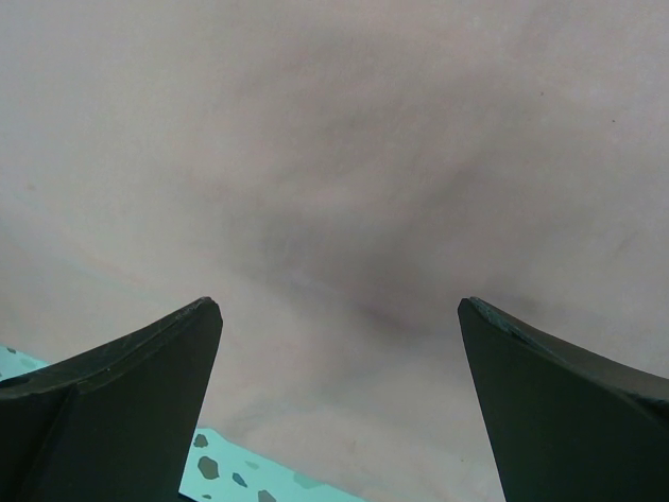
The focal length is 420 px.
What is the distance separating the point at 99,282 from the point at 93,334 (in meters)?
0.036

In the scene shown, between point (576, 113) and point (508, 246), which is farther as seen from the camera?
point (508, 246)

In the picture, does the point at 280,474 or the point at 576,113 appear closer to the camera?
the point at 576,113

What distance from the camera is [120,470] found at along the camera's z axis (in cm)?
8.4

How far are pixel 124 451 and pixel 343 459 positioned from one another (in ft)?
0.517

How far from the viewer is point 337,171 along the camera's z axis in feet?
0.546

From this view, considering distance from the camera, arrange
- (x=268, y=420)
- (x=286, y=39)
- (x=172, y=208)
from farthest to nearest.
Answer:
(x=268, y=420)
(x=172, y=208)
(x=286, y=39)

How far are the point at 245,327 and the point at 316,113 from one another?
107 mm

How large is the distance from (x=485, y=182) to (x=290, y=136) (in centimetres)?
7.7

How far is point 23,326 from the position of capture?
9.84 inches

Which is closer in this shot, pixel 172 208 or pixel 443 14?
pixel 443 14

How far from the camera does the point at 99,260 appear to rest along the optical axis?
215mm

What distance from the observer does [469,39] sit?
13.9 cm

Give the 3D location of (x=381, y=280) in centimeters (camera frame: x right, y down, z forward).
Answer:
(2.0, 1.3, 17.7)

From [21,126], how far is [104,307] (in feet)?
0.316

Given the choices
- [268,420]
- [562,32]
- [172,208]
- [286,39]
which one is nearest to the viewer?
[562,32]

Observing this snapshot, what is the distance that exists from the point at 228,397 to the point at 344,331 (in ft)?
0.272

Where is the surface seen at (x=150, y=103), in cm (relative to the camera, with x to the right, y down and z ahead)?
(-7.8, -6.2, 17.7)

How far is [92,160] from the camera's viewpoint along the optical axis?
19.5cm

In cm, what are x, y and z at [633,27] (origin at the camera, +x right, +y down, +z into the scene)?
(9.2, -6.9, 12.6)

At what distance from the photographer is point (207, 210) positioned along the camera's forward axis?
188 millimetres

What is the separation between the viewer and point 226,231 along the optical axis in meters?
0.189

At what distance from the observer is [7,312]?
0.249 m
